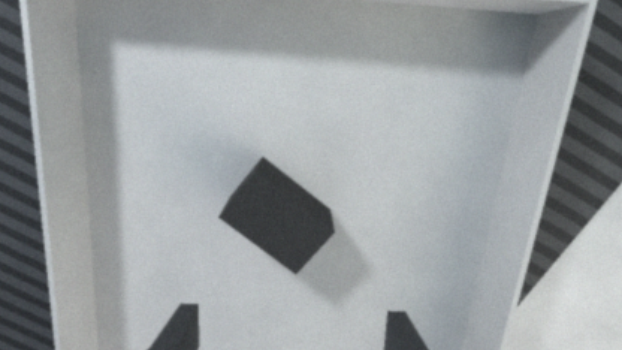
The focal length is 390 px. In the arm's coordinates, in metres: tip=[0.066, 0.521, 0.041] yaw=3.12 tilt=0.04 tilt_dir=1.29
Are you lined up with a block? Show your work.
Block: at (278, 216)
Spot straight below the gripper: (296, 244)
Offset right in the image ~ -0.009 m
Offset up in the image ~ 0.016 m
Image right, in the arm's axes = (cos(yaw), sin(yaw)) = (cos(3.12), sin(3.12)) = (-1.000, 0.022)
Image up, in the arm's axes = (-sin(yaw), cos(yaw)) = (-0.022, -1.000)
Move = offset right * image right + offset up * image up = -0.009 * (-1.000, 0.022) + 0.016 * (-0.022, -1.000) = (0.009, -0.016) m
Goal = tip + move = (0.066, 0.521) + (0.009, -0.016) = (0.075, 0.505) m
Length of the move = sqrt(0.009**2 + (-0.016)**2) = 0.018 m
Lined up (within 0.02 m)? 0.018 < 0.02, so yes
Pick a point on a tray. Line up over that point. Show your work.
Tray: at (350, 123)
Spot straight below the gripper: (296, 244)
Offset right in the image ~ 0.029 m
Offset up in the image ~ 0.059 m
Image right, in the arm's axes = (cos(yaw), sin(yaw)) = (cos(3.12), sin(3.12)) = (-1.000, 0.022)
Image up, in the arm's axes = (-sin(yaw), cos(yaw)) = (-0.022, -1.000)
Move = offset right * image right + offset up * image up = 0.029 * (-1.000, 0.022) + 0.059 * (-0.022, -1.000) = (-0.030, -0.058) m
Goal = tip + move = (0.066, 0.521) + (-0.030, -0.058) = (0.036, 0.463) m
Length of the move = sqrt((-0.030)**2 + (-0.058)**2) = 0.065 m
Lined up already (within 0.02 m)? 0.065 >= 0.02, so no
